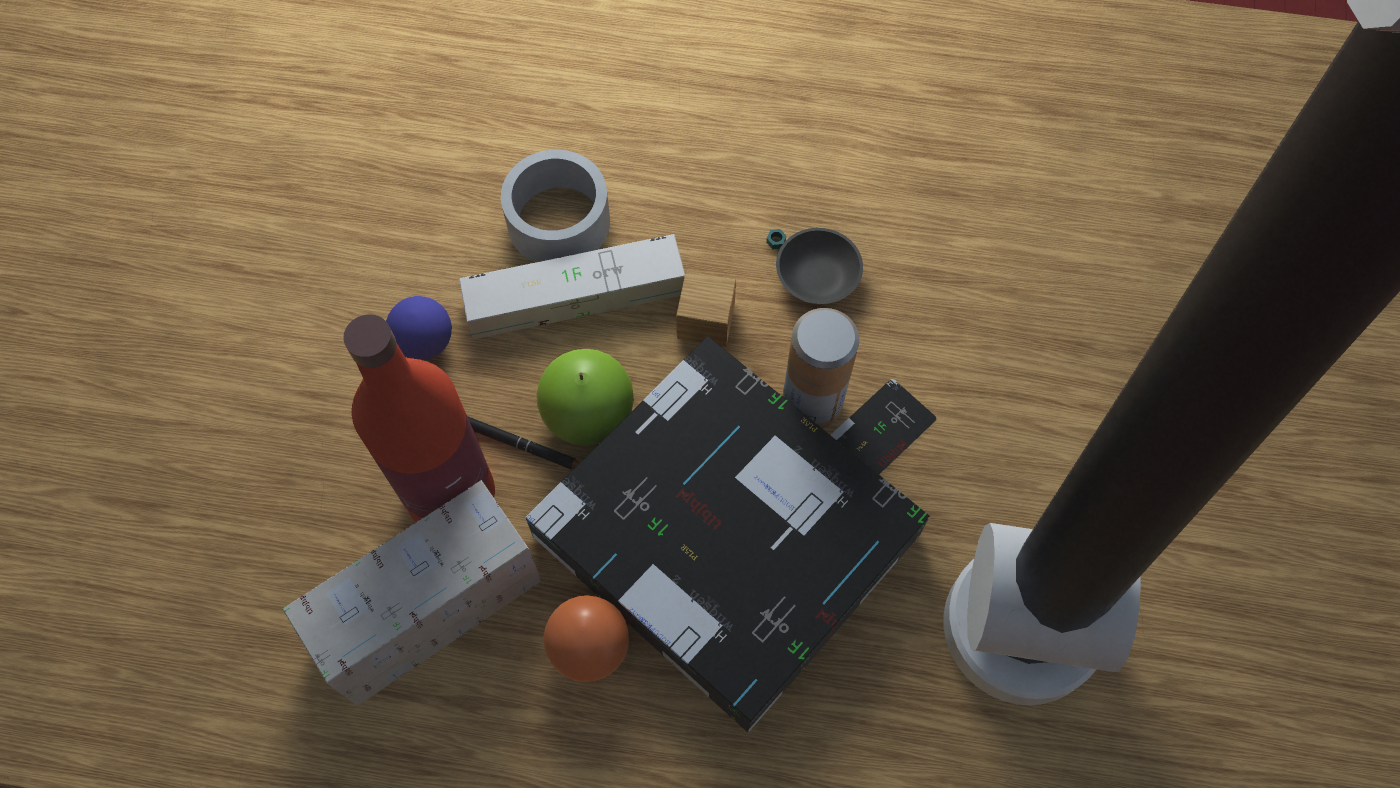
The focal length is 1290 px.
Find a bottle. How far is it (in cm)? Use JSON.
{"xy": [412, 421], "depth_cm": 88.8}
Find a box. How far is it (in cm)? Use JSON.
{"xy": [572, 286], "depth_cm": 113.2}
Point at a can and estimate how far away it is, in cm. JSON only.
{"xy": [821, 364], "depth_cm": 99.6}
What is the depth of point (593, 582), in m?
1.020
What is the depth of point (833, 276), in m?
1.173
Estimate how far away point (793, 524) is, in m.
1.026
